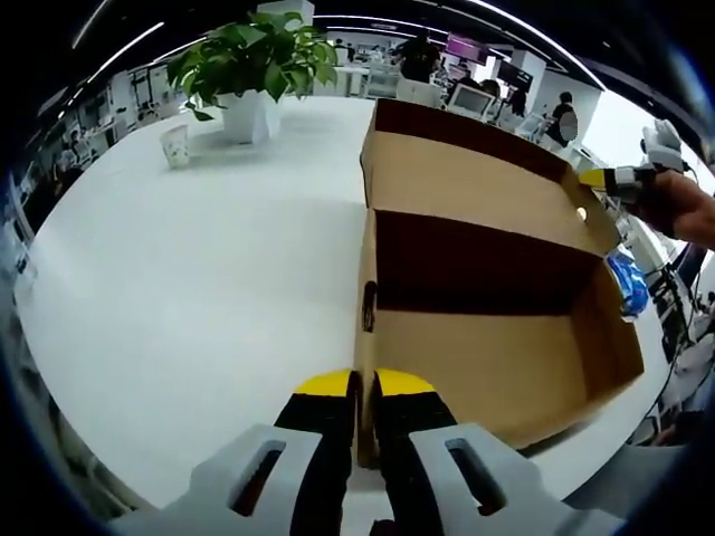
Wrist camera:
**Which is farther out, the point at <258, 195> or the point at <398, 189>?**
The point at <258, 195> is deeper.

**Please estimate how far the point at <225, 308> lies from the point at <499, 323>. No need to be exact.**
26 cm or so.

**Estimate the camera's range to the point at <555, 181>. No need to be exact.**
Approximately 24 cm.

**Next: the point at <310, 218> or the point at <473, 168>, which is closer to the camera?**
The point at <473, 168> sits closer.

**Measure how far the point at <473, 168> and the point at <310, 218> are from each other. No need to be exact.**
Close to 20 cm.

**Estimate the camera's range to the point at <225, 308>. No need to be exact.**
It's about 19 cm away.

